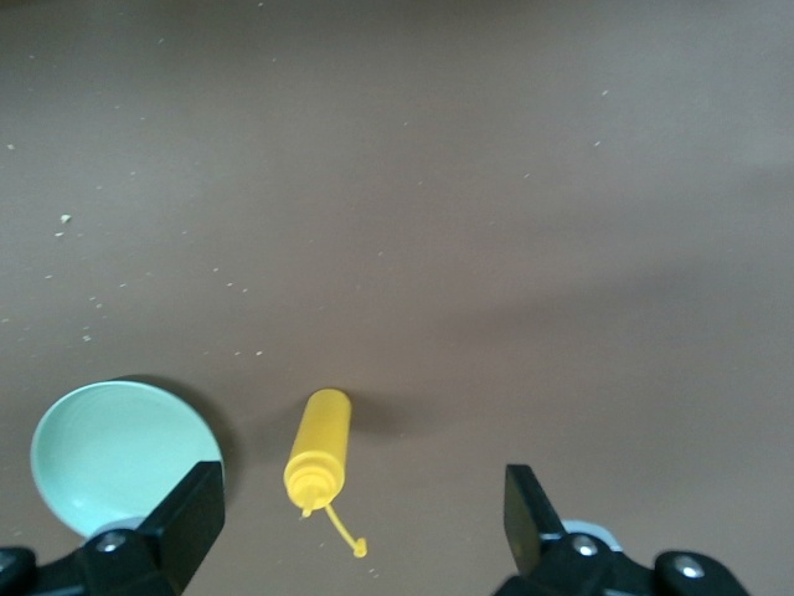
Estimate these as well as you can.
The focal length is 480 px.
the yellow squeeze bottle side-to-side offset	5.3 cm left
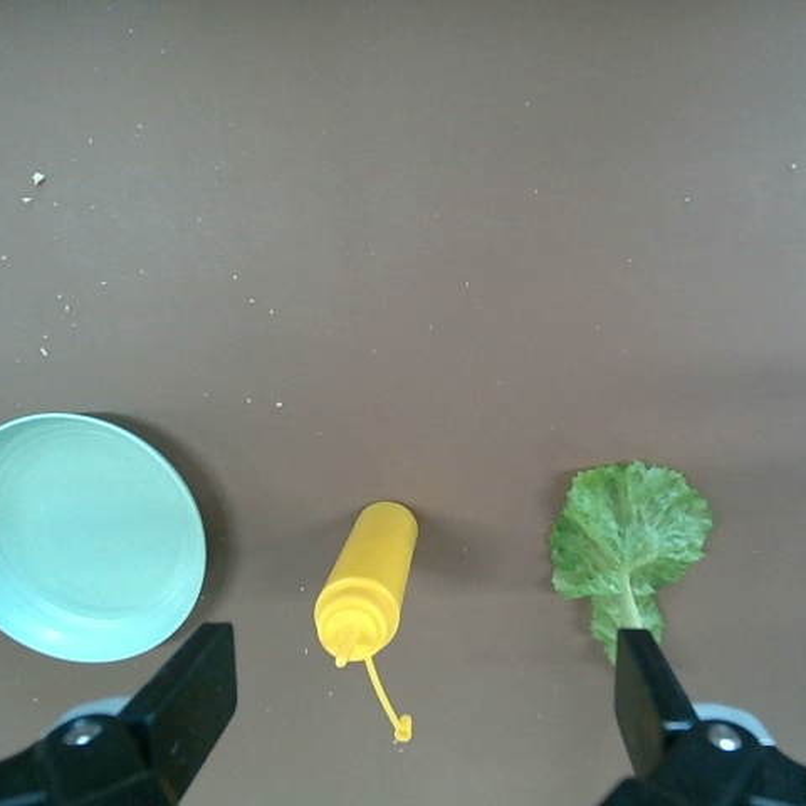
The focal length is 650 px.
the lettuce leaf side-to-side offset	12.7 cm right
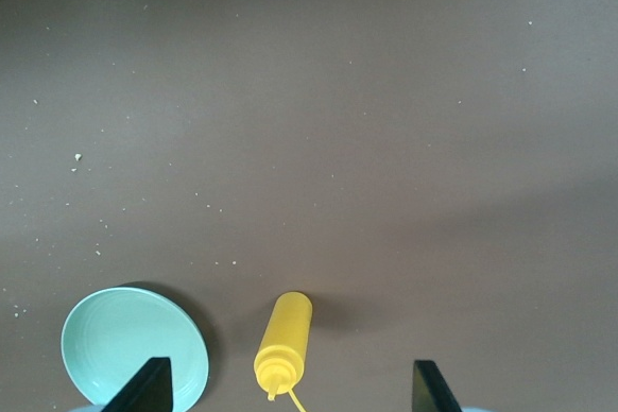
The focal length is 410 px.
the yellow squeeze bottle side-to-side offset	2.8 cm left
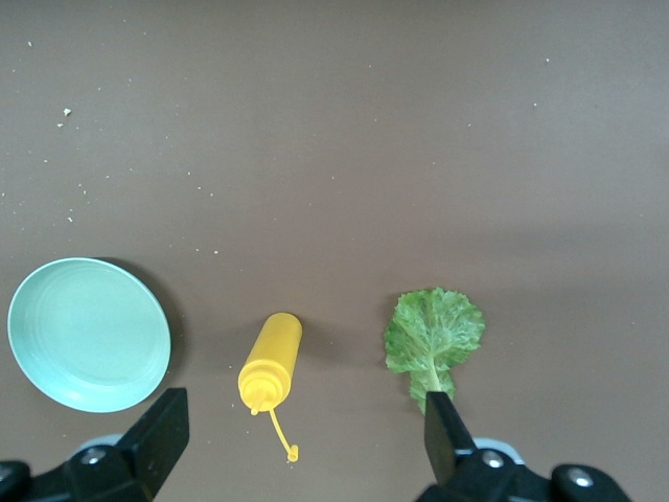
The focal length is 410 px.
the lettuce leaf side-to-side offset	12.7 cm right
